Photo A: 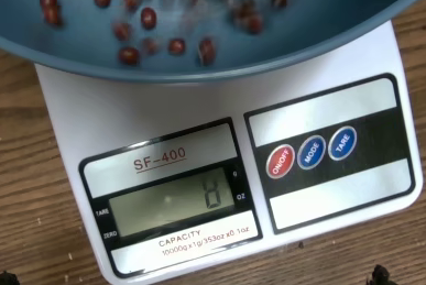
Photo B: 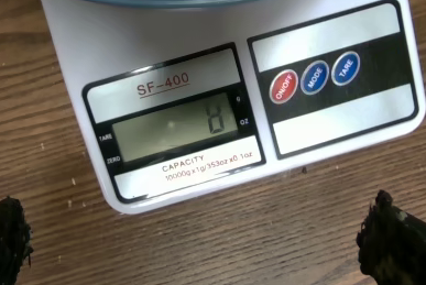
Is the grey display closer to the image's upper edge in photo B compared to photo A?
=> Yes.
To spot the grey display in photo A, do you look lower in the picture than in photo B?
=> Yes.
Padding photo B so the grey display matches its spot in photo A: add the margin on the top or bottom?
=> Top.
